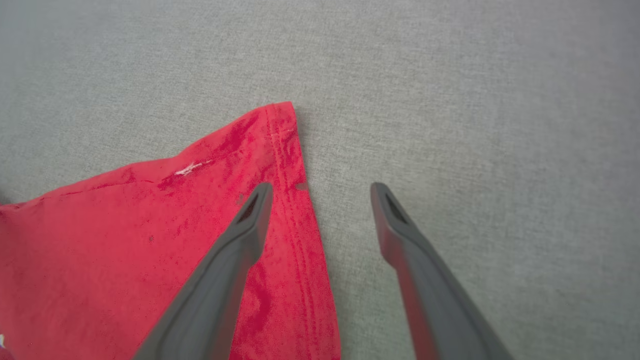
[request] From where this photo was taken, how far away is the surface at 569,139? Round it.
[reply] 15 cm.
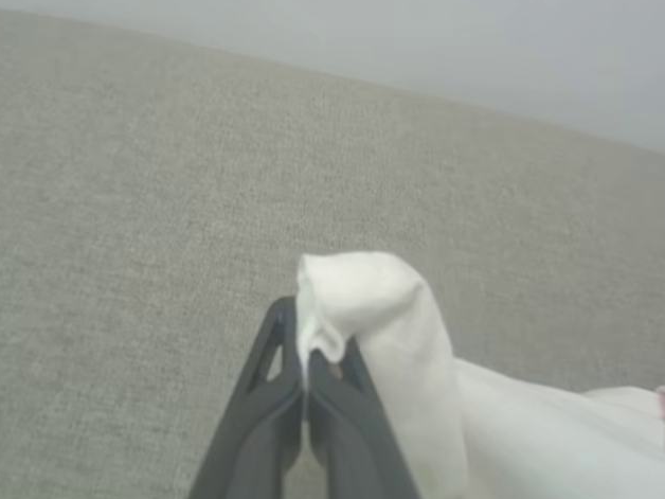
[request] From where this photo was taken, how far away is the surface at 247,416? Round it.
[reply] 7 cm.
